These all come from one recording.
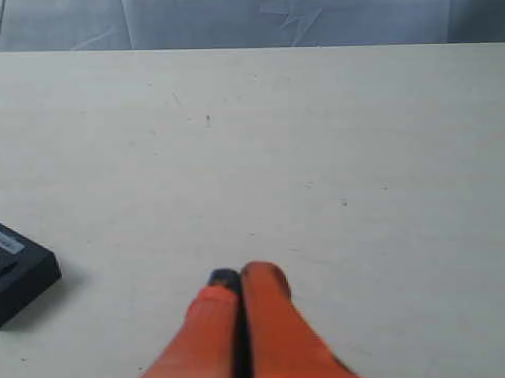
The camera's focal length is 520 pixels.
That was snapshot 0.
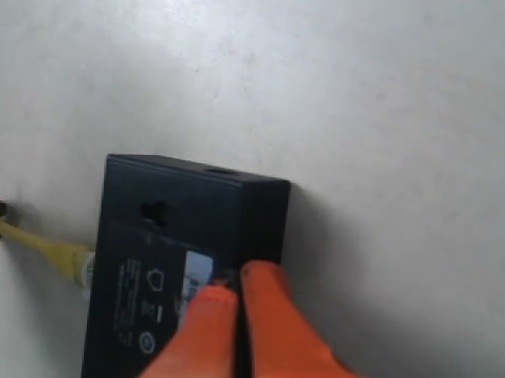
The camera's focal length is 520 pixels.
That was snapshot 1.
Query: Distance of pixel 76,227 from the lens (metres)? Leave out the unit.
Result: 0.204
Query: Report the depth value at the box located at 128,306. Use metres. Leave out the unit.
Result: 0.139
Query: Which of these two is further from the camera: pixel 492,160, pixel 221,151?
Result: pixel 221,151
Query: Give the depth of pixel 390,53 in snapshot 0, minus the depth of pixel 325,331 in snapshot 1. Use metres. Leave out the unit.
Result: 0.511
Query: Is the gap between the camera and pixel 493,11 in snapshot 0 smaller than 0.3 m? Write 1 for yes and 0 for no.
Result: 0
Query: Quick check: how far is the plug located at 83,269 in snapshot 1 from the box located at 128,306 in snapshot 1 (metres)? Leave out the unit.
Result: 0.044
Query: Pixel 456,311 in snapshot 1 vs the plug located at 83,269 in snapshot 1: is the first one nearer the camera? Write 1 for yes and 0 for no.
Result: 1
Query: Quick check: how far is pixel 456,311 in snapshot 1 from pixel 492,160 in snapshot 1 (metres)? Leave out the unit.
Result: 0.037
